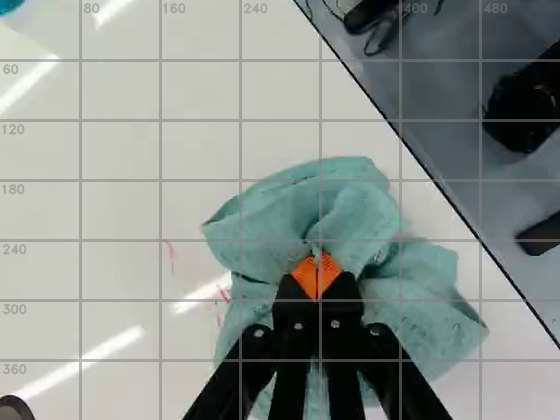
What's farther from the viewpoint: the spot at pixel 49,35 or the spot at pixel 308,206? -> the spot at pixel 49,35
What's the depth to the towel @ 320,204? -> ~17.9 cm
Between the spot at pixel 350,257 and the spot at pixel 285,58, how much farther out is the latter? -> ~10.6 cm
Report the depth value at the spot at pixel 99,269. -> ~28.3 cm
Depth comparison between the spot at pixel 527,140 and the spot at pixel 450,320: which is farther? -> the spot at pixel 527,140
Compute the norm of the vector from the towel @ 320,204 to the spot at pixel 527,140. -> ~97.9 cm
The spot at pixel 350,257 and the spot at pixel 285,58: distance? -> ~21.6 cm
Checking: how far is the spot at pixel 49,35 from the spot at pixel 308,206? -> ~46.7 cm
